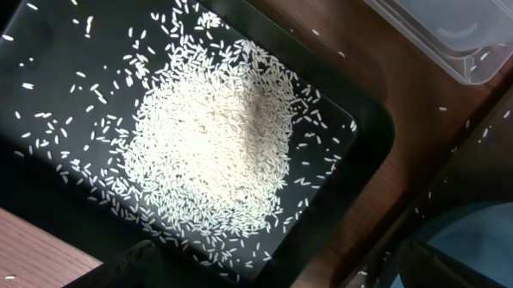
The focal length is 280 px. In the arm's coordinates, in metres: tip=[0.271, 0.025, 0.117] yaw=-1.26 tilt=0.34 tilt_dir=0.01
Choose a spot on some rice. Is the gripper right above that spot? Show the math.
Rice: at (210, 147)
Spot straight below the gripper: (259, 178)
Offset right in the image ~ -0.037 m
Offset up in the image ~ 0.023 m
Image right, in the arm's axes = (cos(yaw), sin(yaw)) = (cos(-1.26), sin(-1.26)) = (0.306, -0.952)
Image up, in the arm's axes = (-sin(yaw), cos(yaw)) = (0.952, 0.306)
Move = offset right * image right + offset up * image up = -0.037 * (0.306, -0.952) + 0.023 * (0.952, 0.306) = (0.011, 0.042) m
New position = tip + move = (0.271, 0.025) + (0.011, 0.042) = (0.282, 0.067) m
Distance to move = sqrt(0.011**2 + 0.042**2) = 0.043 m
Lined up (within 0.02 m)? 0.043 >= 0.02, so no
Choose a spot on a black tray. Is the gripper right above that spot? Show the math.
Black tray: at (51, 59)
Spot straight below the gripper: (259, 178)
Offset right in the image ~ -0.145 m
Offset up in the image ~ 0.084 m
Image right, in the arm's axes = (cos(yaw), sin(yaw)) = (cos(-1.26), sin(-1.26)) = (0.306, -0.952)
Image up, in the arm's axes = (-sin(yaw), cos(yaw)) = (0.952, 0.306)
Move = offset right * image right + offset up * image up = -0.145 * (0.306, -0.952) + 0.084 * (0.952, 0.306) = (0.036, 0.164) m
New position = tip + move = (0.271, 0.025) + (0.036, 0.164) = (0.307, 0.189) m
Distance to move = sqrt(0.036**2 + 0.164**2) = 0.168 m
Lined up (within 0.02 m)? 0.168 >= 0.02, so no
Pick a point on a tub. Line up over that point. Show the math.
Tub: at (466, 39)
Spot straight below the gripper: (259, 178)
Offset right in the image ~ 0.155 m
Offset up in the image ~ 0.108 m
Image right, in the arm's axes = (cos(yaw), sin(yaw)) = (cos(-1.26), sin(-1.26)) = (0.306, -0.952)
Image up, in the arm's axes = (-sin(yaw), cos(yaw)) = (0.952, 0.306)
Move = offset right * image right + offset up * image up = 0.155 * (0.306, -0.952) + 0.108 * (0.952, 0.306) = (0.150, -0.115) m
New position = tip + move = (0.271, 0.025) + (0.150, -0.115) = (0.421, -0.090) m
Distance to move = sqrt(0.150**2 + (-0.115)**2) = 0.189 m
Lined up to begin with (within 0.02 m)? 0.189 >= 0.02, so no
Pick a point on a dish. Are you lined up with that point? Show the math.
Dish: at (494, 250)
Spot straight below the gripper: (259, 178)
Offset right in the image ~ 0.207 m
Offset up in the image ~ -0.066 m
Image right, in the arm's axes = (cos(yaw), sin(yaw)) = (cos(-1.26), sin(-1.26)) = (0.306, -0.952)
Image up, in the arm's axes = (-sin(yaw), cos(yaw)) = (0.952, 0.306)
Move = offset right * image right + offset up * image up = 0.207 * (0.306, -0.952) + (-0.066) * (0.952, 0.306) = (0.001, -0.217) m
New position = tip + move = (0.271, 0.025) + (0.001, -0.217) = (0.272, -0.192) m
Distance to move = sqrt(0.001**2 + (-0.217)**2) = 0.217 m
Lined up (within 0.02 m)? 0.217 >= 0.02, so no
